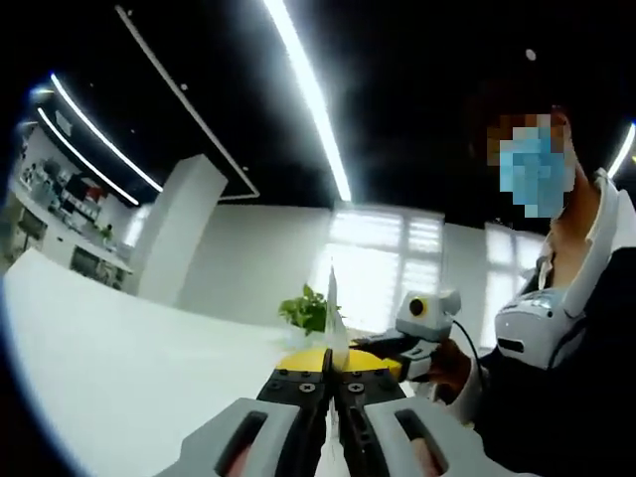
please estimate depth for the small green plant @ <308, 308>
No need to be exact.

Roughly 43 in.

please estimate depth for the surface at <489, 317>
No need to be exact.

Roughly 80 in.

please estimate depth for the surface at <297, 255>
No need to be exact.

Roughly 117 in.

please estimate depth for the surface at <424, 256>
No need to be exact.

Roughly 103 in.

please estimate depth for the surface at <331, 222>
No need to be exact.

Roughly 122 in.

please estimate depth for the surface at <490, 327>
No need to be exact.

Roughly 78 in.

